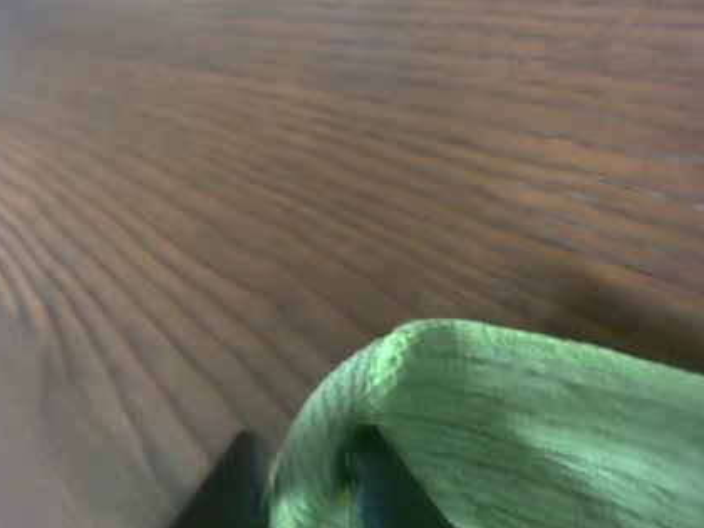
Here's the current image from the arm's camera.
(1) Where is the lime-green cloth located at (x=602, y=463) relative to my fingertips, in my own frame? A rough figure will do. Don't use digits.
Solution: Right by five centimetres; up by zero centimetres; forward by zero centimetres
